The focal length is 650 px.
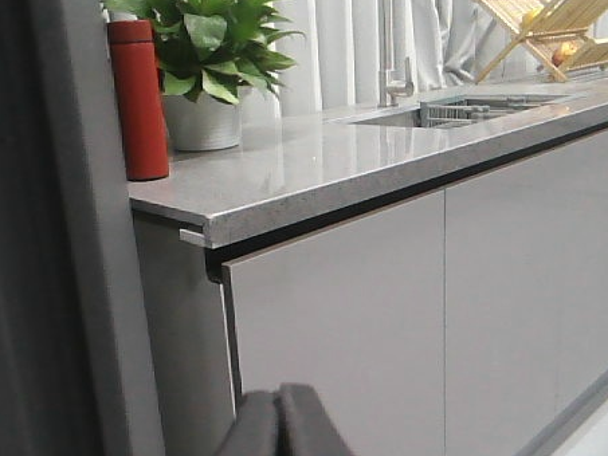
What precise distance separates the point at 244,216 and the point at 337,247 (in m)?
0.180

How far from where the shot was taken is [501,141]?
3.767 ft

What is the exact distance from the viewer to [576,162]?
4.835 ft

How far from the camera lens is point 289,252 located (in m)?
0.870

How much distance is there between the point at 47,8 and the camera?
0.241 metres

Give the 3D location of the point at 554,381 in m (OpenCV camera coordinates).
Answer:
(0.592, 0.364, 1.575)

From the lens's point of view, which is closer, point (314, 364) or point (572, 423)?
point (314, 364)

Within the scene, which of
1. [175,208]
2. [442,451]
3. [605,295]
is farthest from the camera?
[605,295]

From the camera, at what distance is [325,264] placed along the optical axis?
0.921 meters

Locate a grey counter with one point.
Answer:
(384, 156)

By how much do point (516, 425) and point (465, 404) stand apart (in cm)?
26.8

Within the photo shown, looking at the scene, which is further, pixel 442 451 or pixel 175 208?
pixel 442 451

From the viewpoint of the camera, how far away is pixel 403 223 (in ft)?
3.389

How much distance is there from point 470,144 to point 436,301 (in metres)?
0.270

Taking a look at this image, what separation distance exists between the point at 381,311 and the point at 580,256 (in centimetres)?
76.3

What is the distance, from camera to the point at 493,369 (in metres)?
1.326

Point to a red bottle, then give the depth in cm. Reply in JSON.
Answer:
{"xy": [138, 95], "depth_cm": 89.1}

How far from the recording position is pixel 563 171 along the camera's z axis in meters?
1.429

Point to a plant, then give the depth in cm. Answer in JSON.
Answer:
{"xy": [201, 38], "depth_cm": 99.8}

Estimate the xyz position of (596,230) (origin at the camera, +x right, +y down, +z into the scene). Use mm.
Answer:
(705, 6, 1623)
